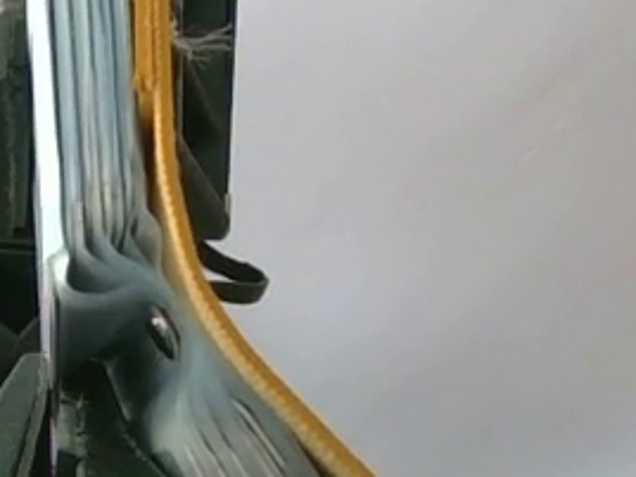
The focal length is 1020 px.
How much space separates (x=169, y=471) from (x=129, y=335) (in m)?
0.019

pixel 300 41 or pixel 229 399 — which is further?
pixel 300 41

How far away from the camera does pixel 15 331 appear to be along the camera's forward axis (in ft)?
1.024

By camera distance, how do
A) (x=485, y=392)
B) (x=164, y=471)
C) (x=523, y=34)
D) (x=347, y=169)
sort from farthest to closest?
(x=485, y=392) > (x=347, y=169) > (x=523, y=34) > (x=164, y=471)

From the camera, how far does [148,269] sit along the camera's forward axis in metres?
0.113

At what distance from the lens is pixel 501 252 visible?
64.5 centimetres

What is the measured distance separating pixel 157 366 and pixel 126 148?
25 millimetres

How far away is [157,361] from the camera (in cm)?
11.4

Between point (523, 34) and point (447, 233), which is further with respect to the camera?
point (447, 233)

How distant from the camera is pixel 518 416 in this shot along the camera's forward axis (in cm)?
68.7

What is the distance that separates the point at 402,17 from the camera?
598 millimetres

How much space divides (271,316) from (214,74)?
480 mm

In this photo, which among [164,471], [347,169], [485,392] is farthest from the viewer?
[485,392]

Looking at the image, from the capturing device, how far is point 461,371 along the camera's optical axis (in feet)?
2.238

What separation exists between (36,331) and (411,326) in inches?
15.27

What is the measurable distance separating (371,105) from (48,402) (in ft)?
1.685

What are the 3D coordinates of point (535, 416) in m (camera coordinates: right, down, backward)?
(0.132, 0.113, -0.685)

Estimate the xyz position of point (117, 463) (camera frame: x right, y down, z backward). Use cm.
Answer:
(-2.0, 2.3, -10.1)

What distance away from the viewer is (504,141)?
0.617 metres

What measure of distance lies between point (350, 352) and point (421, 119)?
0.166 metres

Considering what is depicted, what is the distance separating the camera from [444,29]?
597 millimetres

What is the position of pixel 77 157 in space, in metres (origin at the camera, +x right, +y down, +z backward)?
(-0.027, -0.009, -0.114)

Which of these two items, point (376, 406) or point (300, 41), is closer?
point (300, 41)
